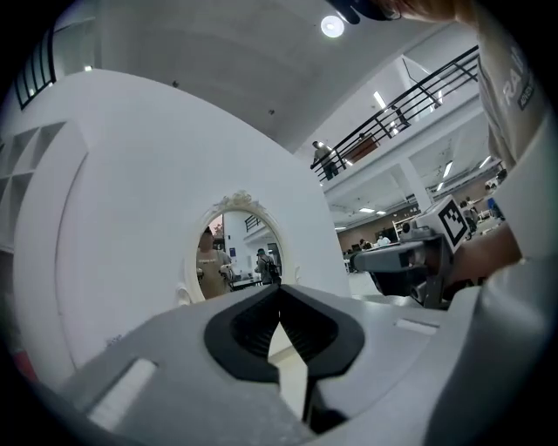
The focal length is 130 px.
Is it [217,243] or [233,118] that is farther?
[233,118]

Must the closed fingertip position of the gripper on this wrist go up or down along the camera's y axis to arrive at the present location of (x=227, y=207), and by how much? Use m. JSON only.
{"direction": "up", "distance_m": 0.125}

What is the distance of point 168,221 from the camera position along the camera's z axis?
50.8 cm

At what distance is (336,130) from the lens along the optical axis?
3833 mm

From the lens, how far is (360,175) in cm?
266.0

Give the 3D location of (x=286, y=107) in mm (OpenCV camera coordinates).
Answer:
(205, -3576, 3379)

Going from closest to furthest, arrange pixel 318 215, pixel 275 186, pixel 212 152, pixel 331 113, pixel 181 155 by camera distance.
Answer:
pixel 181 155, pixel 212 152, pixel 275 186, pixel 318 215, pixel 331 113

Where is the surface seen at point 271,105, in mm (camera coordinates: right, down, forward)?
(-256, -3574, 3301)

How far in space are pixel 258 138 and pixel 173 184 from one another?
870 mm

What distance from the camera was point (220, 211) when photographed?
0.643m

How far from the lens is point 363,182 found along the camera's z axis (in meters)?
2.671

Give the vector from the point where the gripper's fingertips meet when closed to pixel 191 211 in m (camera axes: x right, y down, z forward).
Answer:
(-0.447, -0.102, 0.472)

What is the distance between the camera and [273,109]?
11.190ft

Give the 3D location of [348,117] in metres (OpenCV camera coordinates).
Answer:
(2.209, -3.369, 3.316)

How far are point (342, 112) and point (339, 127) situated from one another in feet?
1.786

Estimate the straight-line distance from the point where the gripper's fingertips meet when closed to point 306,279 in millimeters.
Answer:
805

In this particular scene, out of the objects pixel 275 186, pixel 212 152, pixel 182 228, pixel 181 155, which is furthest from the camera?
pixel 275 186

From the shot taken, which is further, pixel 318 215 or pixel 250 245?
pixel 318 215

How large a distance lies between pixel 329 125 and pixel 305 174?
385.5 cm

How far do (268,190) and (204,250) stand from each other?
1.894 feet

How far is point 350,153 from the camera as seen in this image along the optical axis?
3075mm

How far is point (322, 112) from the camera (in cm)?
341.7

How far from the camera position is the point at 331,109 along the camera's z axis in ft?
10.667

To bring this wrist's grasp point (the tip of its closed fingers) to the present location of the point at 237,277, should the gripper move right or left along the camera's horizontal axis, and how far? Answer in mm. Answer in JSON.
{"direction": "left", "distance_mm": 228}

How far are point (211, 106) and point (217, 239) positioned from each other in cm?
125.1

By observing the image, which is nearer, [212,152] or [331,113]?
[212,152]

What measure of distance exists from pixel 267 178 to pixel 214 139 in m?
0.483
